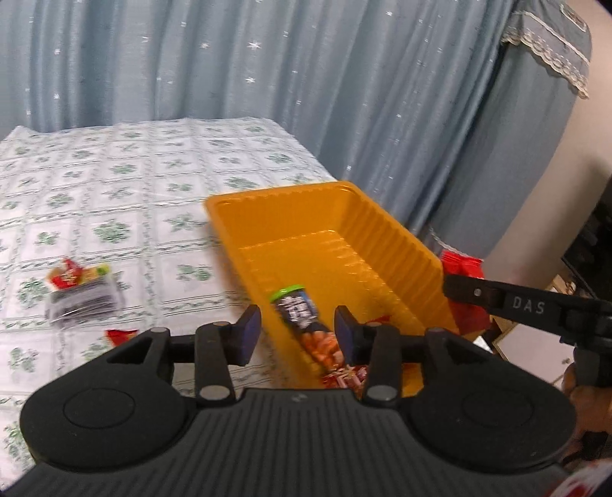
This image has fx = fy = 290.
The depth at the spot at (283, 449) is 0.044 m.
The Euclidean distance from the spot at (138, 59) to the spot at (327, 42) measures 0.567 m.
Of the spot at (138, 59) and the spot at (360, 156), the one with the larger depth is the spot at (360, 156).
From the viewpoint of this photo, the spot at (184, 170) is 0.459 m away.
